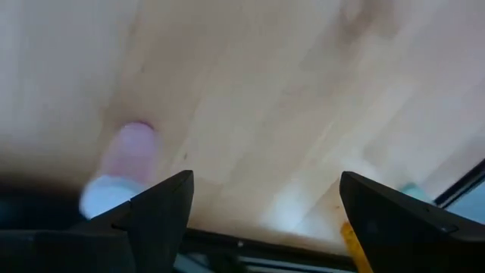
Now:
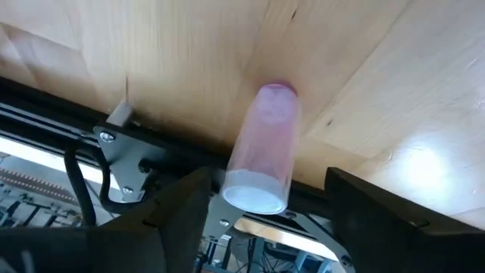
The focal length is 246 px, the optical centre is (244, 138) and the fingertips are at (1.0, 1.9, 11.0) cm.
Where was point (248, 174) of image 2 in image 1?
[107, 178]
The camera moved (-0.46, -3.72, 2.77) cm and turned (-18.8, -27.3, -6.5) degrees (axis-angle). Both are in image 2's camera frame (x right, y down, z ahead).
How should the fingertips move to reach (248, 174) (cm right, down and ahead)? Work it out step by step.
Match in image 1: (107, 178)
Lens distortion: small
Without the rotation = (107, 178) rotated by (18.8, 27.3, 6.5) degrees = (238, 88)
Parallax in y = 88 - 174 = -86 px
Pixels from centre = 88 - 138 = -50 px
Depth = (focal length * move down - pixels from centre * move ahead) / parallax = (246 * (-3.72) - (-50) * 2.77) / (-86) = (-915.12 - (-138.5)) / (-86) = -776.62 / (-86) = 9.0 cm
Right of the camera = (x - centre x) * depth / focal length = (248 - 244) * 9.0 / 246 = 0.1 cm
Down from the camera = (y - centre y) * depth / focal length = (174 - 138) * 9.0 / 246 = 1.3 cm
Offset = (right, down, depth) - fingertips = (0.1, 1.3, 9.0) - (1.0, 1.9, 11.0) = (-0.9, -0.6, -2.0) cm
Between the fingers? maybe
